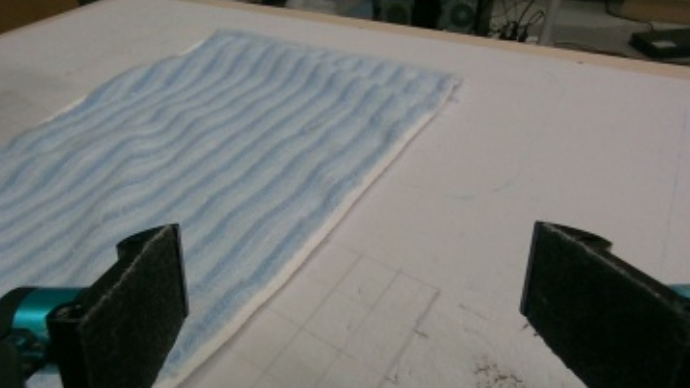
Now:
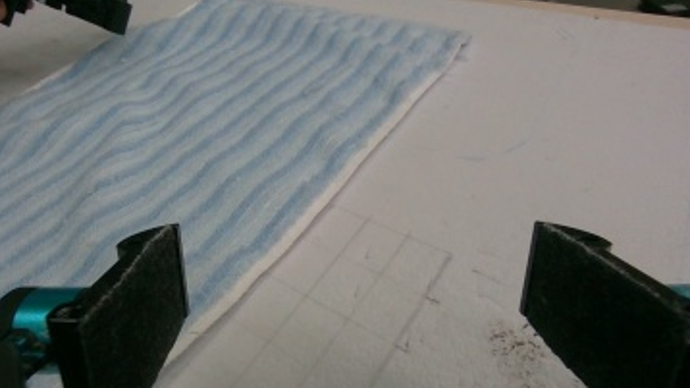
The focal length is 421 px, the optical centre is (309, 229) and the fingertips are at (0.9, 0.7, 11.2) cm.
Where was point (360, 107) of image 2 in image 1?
[356, 146]
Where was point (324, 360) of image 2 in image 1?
out of view
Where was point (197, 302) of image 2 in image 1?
[198, 331]
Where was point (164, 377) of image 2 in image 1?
out of view
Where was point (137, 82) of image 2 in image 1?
[146, 116]
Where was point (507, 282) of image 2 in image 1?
[492, 318]
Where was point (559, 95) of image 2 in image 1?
[545, 137]
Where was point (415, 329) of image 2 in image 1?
[404, 361]
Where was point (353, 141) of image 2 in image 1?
[349, 179]
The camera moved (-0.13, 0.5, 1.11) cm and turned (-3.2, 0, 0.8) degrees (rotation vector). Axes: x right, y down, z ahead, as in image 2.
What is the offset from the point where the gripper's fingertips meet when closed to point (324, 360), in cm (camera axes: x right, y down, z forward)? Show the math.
In image 1: out of view, so can't triangulate
Depth ≈ 14.7 cm
Right of the camera = (x - centre x) * depth / focal length = (324 - 309) * 14.7 / 421 = 0.5 cm
Down from the camera = (y - centre y) * depth / focal length = (360 - 229) * 14.7 / 421 = 4.6 cm
From the fingertips = (right, down, depth) - fingertips = (0.5, 4.6, 14.7) - (0.9, 0.7, 11.2) = (-0.4, 3.9, 3.5) cm
Is that point where the fingertips would close? no
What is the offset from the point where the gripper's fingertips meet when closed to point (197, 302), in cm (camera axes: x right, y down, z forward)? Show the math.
In image 1: (198, 331)
Lens distortion: small
With the camera's turn undone = (198, 331) rotated by (3.2, 0, -0.8) degrees = (201, 308)
Disparity in y = 308 - 302 = 6 px, too small to triangulate
Depth ≈ 16.5 cm
Right of the camera = (x - centre x) * depth / focal length = (197 - 309) * 16.5 / 421 = -4.4 cm
Down from the camera = (y - centre y) * depth / focal length = (302 - 229) * 16.5 / 421 = 2.9 cm
From the fingertips = (right, down, depth) - fingertips = (-4.4, 2.9, 16.5) - (0.9, 0.7, 11.2) = (-5.3, 2.2, 5.3) cm
Is that point where the fingertips would close? no
